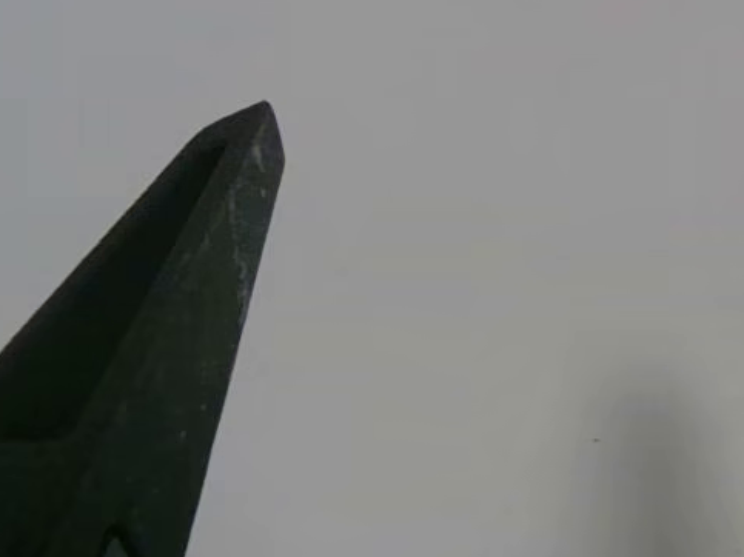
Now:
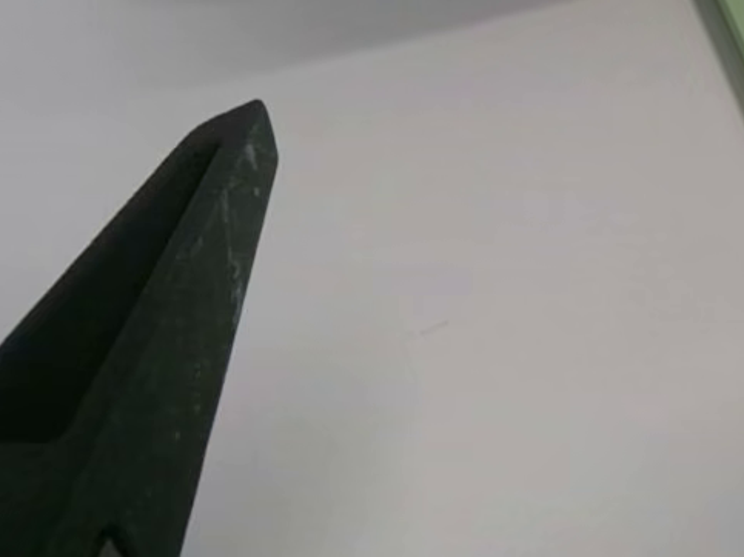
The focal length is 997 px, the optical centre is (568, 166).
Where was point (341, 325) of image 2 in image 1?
out of view
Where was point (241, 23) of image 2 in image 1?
out of view
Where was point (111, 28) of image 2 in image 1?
out of view
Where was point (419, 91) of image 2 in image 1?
out of view
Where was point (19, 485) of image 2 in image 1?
on the gripper
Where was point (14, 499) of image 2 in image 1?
on the gripper
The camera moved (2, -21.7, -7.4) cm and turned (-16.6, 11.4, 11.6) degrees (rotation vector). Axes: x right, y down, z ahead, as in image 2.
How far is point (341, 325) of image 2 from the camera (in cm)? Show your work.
In image 1: out of view, so can't triangulate
Depth ≈ 36.0 cm
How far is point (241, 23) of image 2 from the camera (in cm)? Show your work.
In image 1: out of view, so can't triangulate
Depth ≈ 42.3 cm
